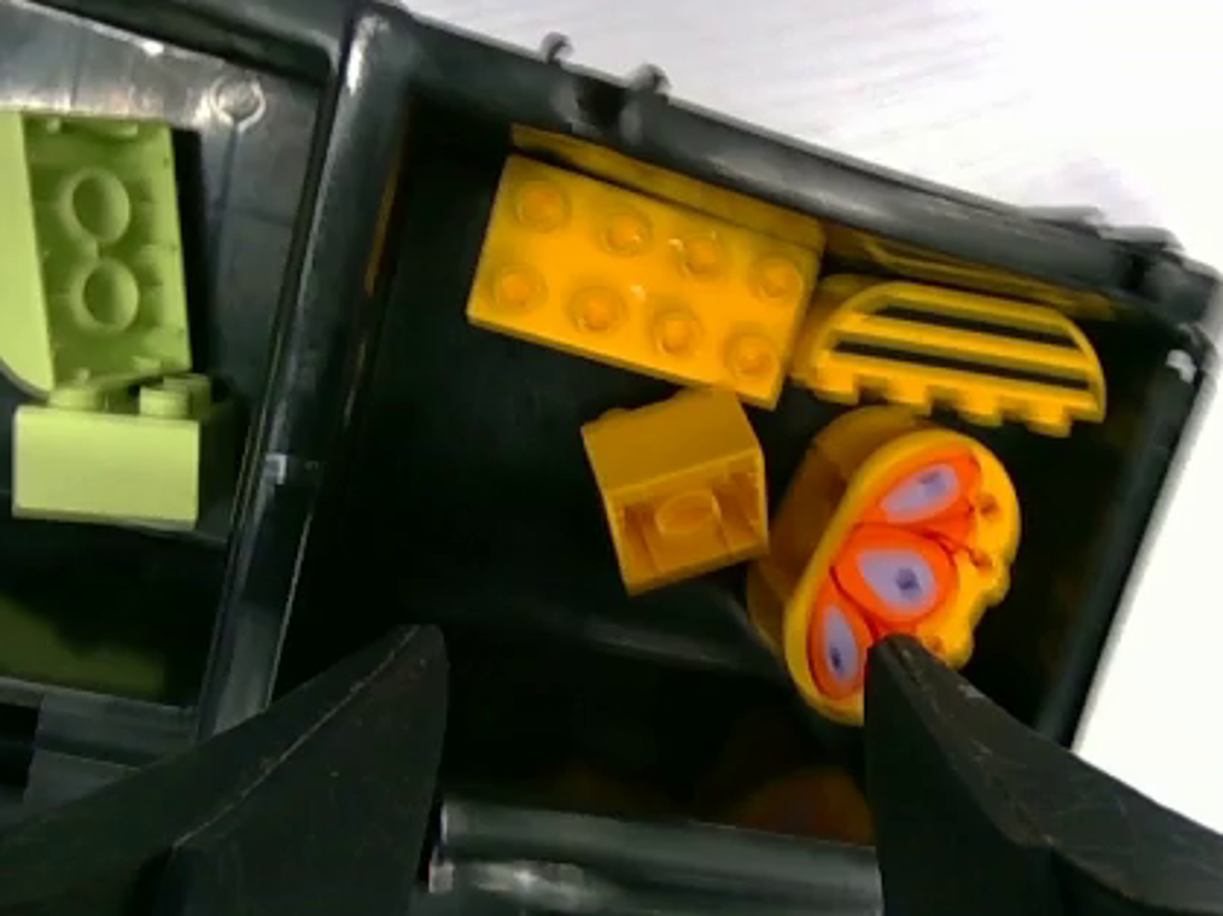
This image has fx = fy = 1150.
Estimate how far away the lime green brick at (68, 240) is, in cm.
19.7
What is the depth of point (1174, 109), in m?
0.256
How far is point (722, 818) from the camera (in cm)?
19.7
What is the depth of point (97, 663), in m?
0.184
